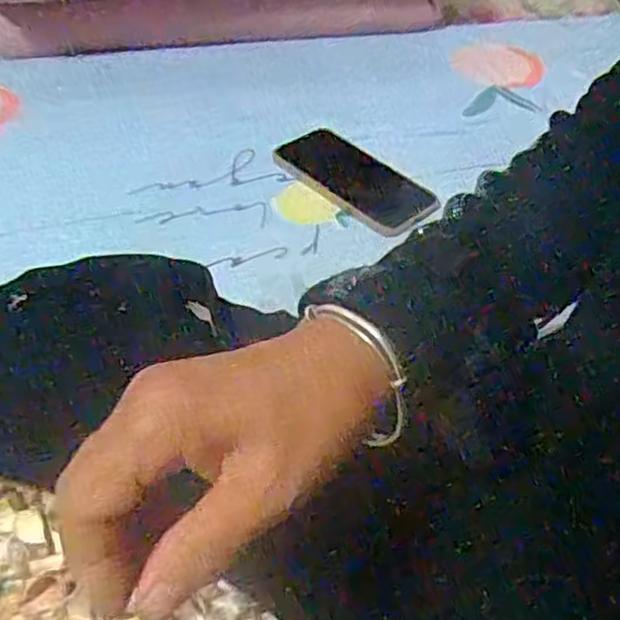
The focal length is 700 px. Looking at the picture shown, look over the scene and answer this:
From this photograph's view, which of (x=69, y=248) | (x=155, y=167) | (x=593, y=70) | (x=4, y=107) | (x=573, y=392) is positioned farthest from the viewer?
(x=593, y=70)

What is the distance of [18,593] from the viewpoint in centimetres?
41.3

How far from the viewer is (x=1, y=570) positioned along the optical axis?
0.430 meters

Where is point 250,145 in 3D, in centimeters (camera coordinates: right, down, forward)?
(-6.1, -17.3, 72.9)

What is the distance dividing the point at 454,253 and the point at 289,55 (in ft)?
1.960

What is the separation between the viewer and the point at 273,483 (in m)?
0.229

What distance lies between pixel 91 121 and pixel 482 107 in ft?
1.434

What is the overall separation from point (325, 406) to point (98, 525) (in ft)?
0.256

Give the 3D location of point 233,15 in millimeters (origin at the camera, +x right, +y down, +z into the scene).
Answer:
(-100, -388, 906)

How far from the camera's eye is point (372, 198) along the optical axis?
0.682 metres

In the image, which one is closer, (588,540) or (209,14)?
(588,540)

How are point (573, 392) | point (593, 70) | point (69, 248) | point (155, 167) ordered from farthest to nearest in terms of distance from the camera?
1. point (593, 70)
2. point (155, 167)
3. point (69, 248)
4. point (573, 392)

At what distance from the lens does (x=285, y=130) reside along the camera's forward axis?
0.761 meters

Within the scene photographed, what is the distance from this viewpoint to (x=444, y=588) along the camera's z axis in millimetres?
349

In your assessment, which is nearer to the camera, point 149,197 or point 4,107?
point 149,197

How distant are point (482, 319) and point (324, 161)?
424 millimetres

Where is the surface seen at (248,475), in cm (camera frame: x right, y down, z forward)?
(-1.8, 5.1, 22.9)

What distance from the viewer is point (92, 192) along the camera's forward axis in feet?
2.222

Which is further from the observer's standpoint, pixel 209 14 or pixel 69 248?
pixel 209 14

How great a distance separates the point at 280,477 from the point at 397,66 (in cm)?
71.5

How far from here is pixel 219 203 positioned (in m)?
0.672

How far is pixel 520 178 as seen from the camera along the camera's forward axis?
307 mm

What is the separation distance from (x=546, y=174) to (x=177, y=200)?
0.437 m
